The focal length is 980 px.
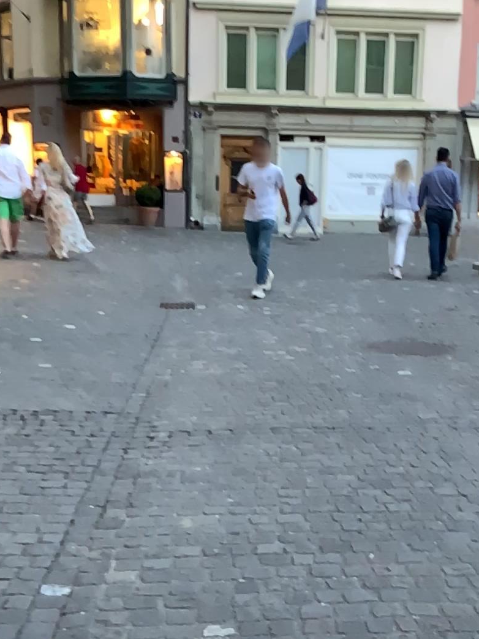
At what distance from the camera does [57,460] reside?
4.40 metres

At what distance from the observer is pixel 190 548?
3.40 metres

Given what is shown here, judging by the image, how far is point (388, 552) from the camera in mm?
3328

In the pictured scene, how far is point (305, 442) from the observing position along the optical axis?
471cm

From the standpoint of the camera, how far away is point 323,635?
2720mm

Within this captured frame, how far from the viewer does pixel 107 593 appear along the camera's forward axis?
3034mm

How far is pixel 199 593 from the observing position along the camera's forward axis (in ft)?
9.92

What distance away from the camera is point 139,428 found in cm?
493
